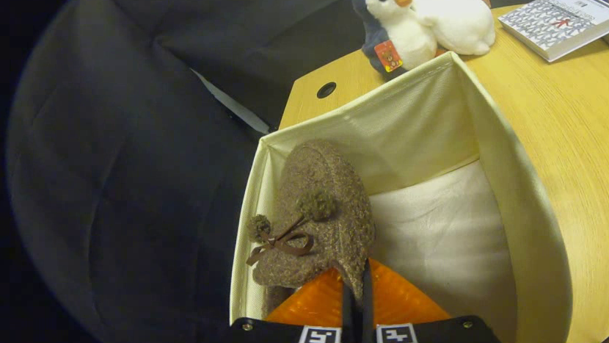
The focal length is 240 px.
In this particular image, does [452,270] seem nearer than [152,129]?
Yes

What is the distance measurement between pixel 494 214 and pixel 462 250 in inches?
2.29

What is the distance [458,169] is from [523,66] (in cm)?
24.5

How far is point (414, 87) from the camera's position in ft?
0.47

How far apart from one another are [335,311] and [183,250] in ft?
2.32

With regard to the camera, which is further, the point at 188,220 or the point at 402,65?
the point at 188,220

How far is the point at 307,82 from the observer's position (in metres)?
0.64

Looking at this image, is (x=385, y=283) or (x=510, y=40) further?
(x=510, y=40)

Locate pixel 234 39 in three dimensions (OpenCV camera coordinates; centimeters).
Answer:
(-24.7, -46.6, 63.2)

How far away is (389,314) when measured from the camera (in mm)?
78

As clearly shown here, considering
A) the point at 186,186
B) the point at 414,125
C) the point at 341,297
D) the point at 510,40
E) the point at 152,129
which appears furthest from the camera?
the point at 186,186

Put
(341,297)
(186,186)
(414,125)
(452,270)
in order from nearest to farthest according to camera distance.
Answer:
(341,297) → (414,125) → (452,270) → (186,186)

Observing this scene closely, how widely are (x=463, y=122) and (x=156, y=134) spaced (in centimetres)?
75.2

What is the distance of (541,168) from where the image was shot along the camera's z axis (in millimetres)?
172

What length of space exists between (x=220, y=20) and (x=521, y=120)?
0.80 m

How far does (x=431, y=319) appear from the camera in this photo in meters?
0.07

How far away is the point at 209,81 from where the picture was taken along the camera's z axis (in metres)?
0.79

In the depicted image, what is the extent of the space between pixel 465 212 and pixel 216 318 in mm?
816

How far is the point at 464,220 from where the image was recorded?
21.8cm

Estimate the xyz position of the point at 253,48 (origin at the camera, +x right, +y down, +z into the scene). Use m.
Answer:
(-0.183, -0.439, 0.661)

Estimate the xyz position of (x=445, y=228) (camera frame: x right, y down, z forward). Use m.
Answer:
(0.155, 0.076, 0.230)

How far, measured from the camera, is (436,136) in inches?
7.31

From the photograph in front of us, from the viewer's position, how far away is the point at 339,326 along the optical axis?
7.5cm
